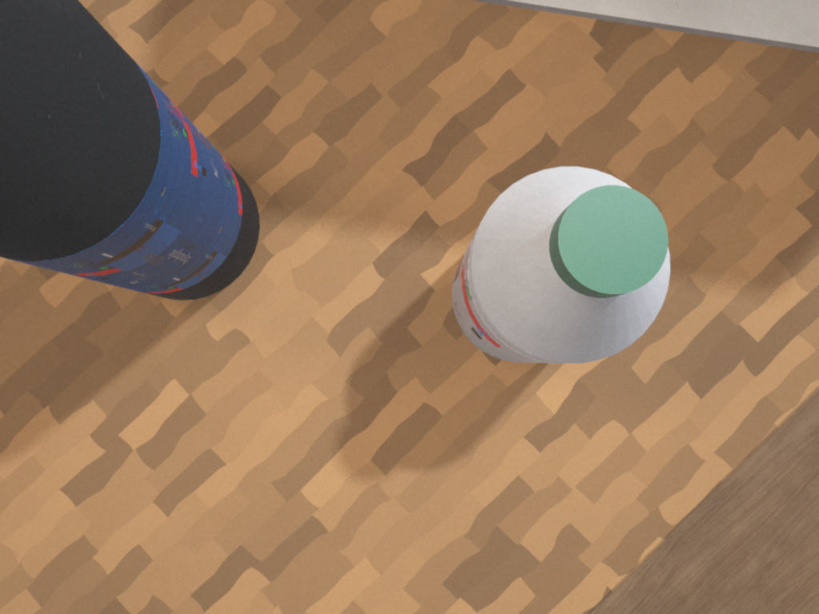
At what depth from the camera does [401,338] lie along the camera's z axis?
0.373 m

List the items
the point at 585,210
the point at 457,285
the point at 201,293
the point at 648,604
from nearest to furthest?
the point at 585,210 < the point at 457,285 < the point at 201,293 < the point at 648,604

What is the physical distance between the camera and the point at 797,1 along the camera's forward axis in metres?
0.379

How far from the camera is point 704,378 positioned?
1.218 ft

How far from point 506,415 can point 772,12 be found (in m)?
0.247

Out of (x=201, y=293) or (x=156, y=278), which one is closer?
(x=156, y=278)

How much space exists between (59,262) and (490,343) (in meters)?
0.163

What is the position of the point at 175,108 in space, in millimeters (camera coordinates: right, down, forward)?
(-82, -69, 259)

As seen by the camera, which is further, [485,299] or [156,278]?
[156,278]

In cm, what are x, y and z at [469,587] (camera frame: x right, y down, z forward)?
(2.9, 13.8, 36.4)

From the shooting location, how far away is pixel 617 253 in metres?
0.201

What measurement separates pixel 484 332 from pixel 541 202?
0.072 meters

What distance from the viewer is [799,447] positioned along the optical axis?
1.006 meters

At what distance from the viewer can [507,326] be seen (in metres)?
0.248

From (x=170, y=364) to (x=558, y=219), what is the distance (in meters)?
0.236

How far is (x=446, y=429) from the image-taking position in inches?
14.54

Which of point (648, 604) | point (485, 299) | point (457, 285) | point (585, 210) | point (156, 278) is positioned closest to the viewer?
point (585, 210)

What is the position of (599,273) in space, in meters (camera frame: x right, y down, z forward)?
(0.051, -0.009, 0.201)

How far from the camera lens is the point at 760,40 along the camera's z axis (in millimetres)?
380

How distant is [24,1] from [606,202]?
6.00 inches

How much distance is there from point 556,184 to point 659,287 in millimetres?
48

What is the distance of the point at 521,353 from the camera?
26.7 cm
